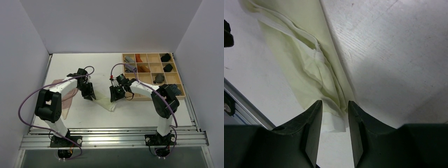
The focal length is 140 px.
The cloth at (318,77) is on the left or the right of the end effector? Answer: left
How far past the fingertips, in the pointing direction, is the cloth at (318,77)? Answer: roughly 26 mm
